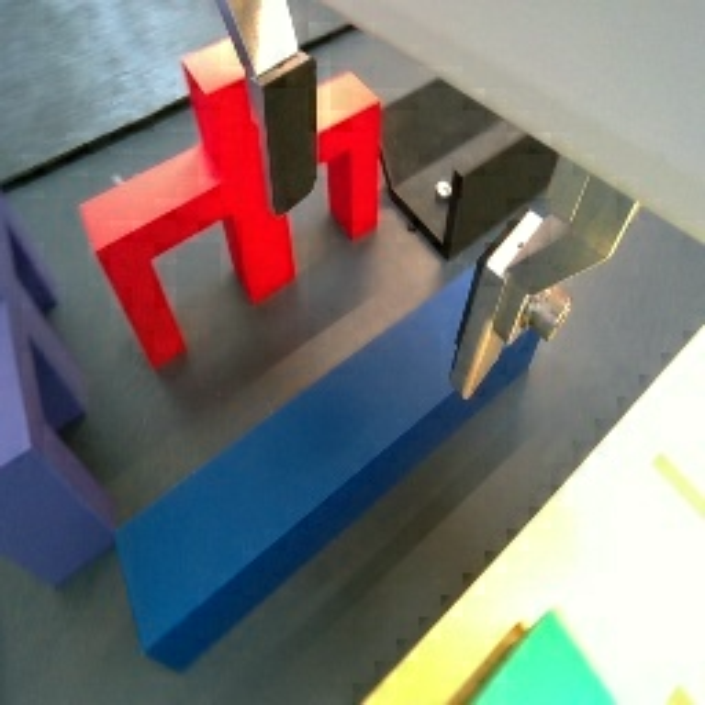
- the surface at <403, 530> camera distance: 19.5 cm
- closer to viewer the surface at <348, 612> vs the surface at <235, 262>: The surface at <348, 612>
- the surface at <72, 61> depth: 32.8 cm
